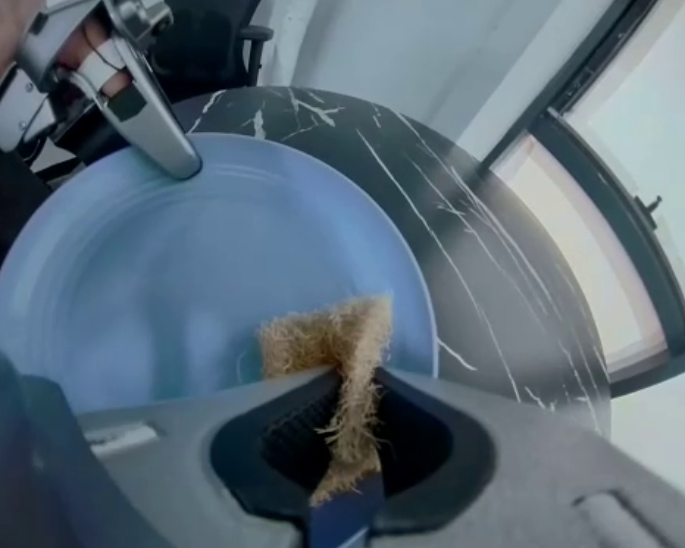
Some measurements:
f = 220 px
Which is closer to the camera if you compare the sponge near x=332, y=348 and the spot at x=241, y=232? the sponge near x=332, y=348
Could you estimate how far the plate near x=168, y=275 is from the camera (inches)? 4.6 inches
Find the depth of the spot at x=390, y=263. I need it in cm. 15.4 centimeters
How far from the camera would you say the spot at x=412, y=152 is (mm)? 313 millimeters
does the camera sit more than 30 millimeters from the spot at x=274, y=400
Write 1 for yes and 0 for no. 1
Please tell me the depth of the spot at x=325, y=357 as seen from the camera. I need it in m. 0.115 meters
